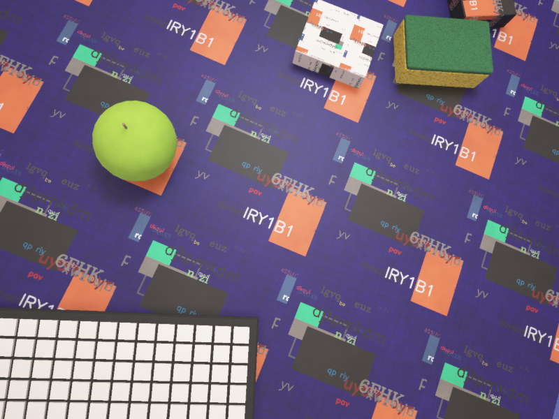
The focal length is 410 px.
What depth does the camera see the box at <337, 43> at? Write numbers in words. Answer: Four hundred seventy-five millimetres.
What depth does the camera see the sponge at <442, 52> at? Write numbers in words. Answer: Four hundred seventy-four millimetres.
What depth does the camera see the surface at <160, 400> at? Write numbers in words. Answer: Three hundred ninety-eight millimetres.
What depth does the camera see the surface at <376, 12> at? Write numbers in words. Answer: Five hundred twenty-one millimetres.
